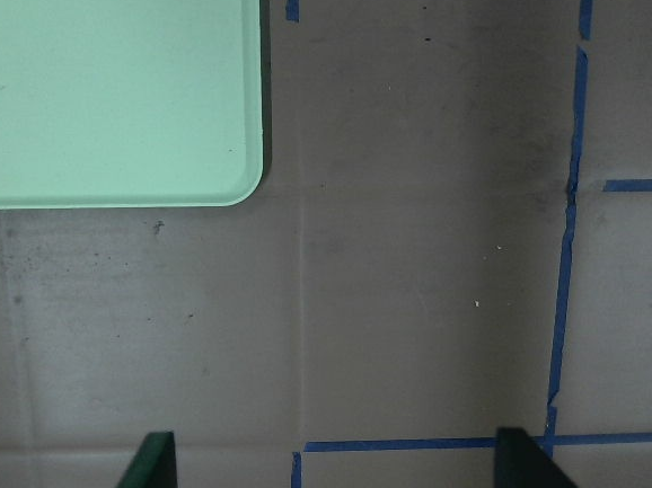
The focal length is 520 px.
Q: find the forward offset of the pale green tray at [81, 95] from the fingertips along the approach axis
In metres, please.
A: 0.270 m
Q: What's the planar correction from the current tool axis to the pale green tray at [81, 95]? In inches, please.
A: 7.2 in left and 6.2 in up
